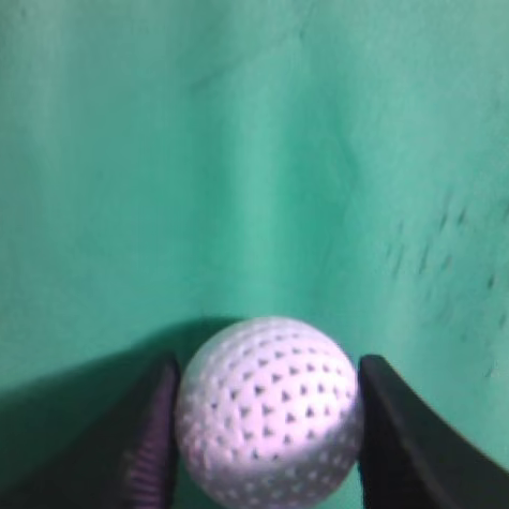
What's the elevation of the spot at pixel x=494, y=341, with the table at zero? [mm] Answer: Roughly 0 mm
